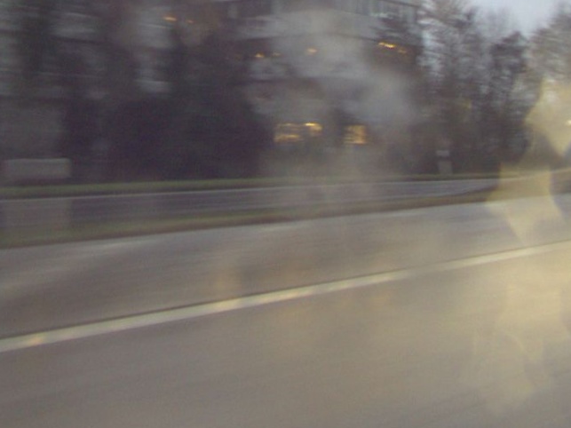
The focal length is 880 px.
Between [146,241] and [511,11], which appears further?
[511,11]

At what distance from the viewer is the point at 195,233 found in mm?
11045

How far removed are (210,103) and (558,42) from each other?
3513cm

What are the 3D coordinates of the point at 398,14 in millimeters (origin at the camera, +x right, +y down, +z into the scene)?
(7125, -12234, 56577)

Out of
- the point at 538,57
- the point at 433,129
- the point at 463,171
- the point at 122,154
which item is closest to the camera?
the point at 122,154

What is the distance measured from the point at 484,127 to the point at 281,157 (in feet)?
60.2

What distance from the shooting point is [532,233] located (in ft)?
38.9

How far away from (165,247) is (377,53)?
127ft

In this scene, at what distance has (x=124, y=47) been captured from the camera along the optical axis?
36.3 metres

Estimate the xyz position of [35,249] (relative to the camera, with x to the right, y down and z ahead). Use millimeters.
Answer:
(-2704, 381, 9371)

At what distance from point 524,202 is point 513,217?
2571 millimetres

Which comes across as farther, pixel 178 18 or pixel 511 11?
pixel 511 11

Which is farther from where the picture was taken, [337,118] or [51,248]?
[337,118]

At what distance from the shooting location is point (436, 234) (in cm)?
1128

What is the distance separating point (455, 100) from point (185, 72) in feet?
83.4

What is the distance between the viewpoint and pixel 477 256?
9.79 meters

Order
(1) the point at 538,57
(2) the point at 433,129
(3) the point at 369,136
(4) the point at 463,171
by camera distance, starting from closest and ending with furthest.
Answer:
(4) the point at 463,171
(2) the point at 433,129
(3) the point at 369,136
(1) the point at 538,57

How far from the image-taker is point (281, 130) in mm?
40553

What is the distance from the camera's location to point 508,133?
56.3m

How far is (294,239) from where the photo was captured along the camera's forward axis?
1077 cm

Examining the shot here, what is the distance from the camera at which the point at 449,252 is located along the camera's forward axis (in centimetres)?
998

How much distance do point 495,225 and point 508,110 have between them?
4519 centimetres

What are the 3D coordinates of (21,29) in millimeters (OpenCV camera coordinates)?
(-9367, -6240, 30077)
